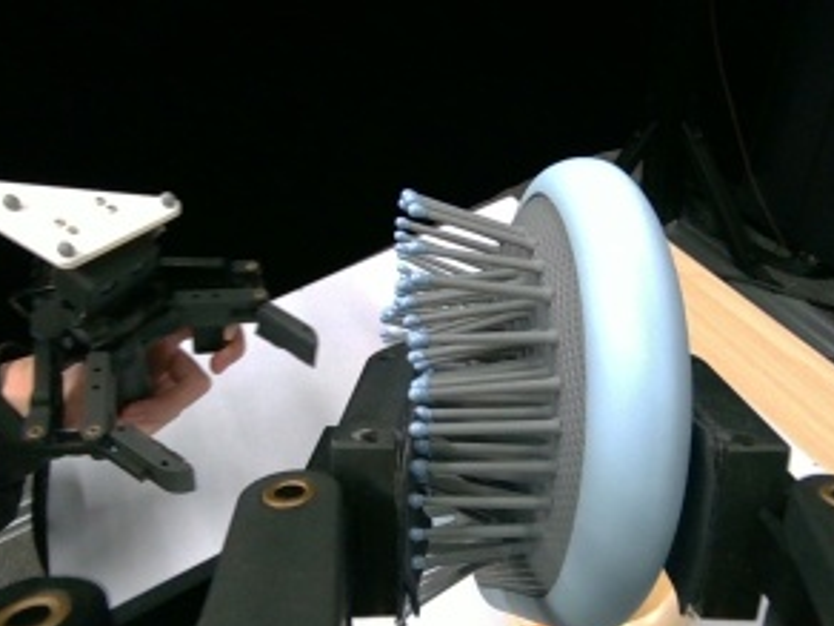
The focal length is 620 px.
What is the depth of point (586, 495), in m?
0.074
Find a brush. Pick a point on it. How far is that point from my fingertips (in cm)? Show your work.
Where the fingertips would meet: pixel (516, 379), depth ≈ 11.2 cm
Brush: pixel (532, 318), depth ≈ 8.8 cm
Forward = object depth - fingertip depth = 8.8 - 11.2 = -2.4 cm
Right of the fingertips ≈ 0.0 cm
Down from the fingertips ≈ -1.0 cm
Total distance = √(forward² + right² + down²) = √((-2.4)² + 0.0² + (-1.0)²) = 2.6 cm
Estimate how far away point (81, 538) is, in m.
0.459
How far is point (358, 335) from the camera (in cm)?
56.4
